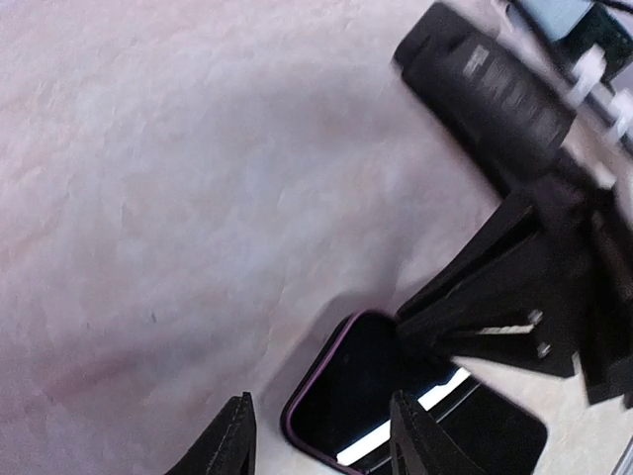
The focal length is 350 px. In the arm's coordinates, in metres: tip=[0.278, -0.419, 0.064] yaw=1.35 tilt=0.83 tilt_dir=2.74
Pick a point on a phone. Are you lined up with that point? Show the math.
Phone: pixel (334, 418)
Spot straight below the gripper: (298, 395)
Gap right in the picture ~ 0.016 m
Gap up in the picture ~ -0.011 m
Picture right, in the arm's axes = (cos(yaw), sin(yaw)) = (cos(1.35), sin(1.35)) = (0.219, 0.976)
Picture up, in the arm's axes = (-sin(yaw), cos(yaw)) = (-0.976, 0.219)
Move = gap right * picture right + gap up * picture up = 0.016 * (0.219, 0.976) + (-0.011) * (-0.976, 0.219) = (0.014, 0.013) m
Goal = tip + move = (0.278, -0.419) + (0.014, 0.013) = (0.292, -0.406) m
Length of the move = sqrt(0.014**2 + 0.013**2) = 0.019 m
Lined up (within 0.02 m)? 0.019 < 0.02, so yes
